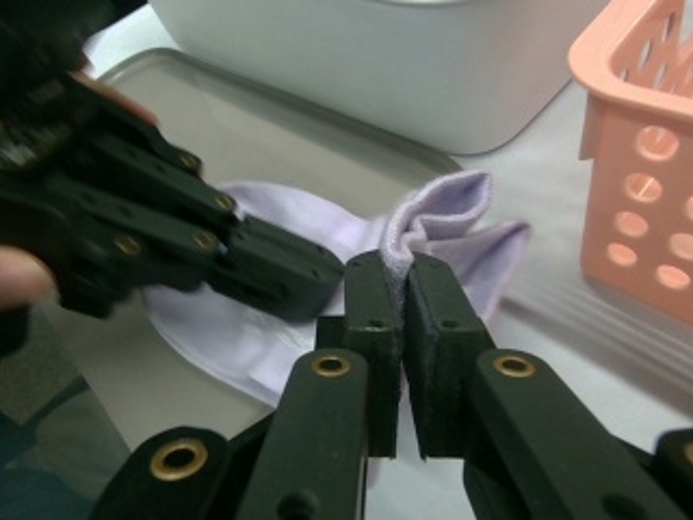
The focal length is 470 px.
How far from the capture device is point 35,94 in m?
0.139

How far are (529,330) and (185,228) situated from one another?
0.119 m

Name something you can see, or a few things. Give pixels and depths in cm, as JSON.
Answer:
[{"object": "ribbed cuff", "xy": [429, 224], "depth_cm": 13.7}]

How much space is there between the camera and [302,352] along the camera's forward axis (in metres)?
0.167

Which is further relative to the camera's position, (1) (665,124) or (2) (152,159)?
(2) (152,159)

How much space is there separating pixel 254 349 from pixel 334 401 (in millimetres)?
118

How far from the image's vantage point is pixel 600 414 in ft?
0.465

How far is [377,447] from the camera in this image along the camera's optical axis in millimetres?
79

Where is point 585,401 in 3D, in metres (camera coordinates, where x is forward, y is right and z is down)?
(0.145, 0.075, 0.044)

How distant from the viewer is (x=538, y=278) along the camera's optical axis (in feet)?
0.571

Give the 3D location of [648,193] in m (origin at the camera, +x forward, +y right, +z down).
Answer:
(0.122, 0.079, -0.017)

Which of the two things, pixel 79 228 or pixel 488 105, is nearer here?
pixel 79 228

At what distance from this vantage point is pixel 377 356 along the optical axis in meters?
0.079

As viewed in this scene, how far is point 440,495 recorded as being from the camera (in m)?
0.138

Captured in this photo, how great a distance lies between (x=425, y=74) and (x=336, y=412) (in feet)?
0.530

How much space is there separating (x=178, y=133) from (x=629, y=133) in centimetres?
25.2

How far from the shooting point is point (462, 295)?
8.8 cm

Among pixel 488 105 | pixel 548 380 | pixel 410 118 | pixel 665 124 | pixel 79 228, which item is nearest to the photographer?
pixel 548 380
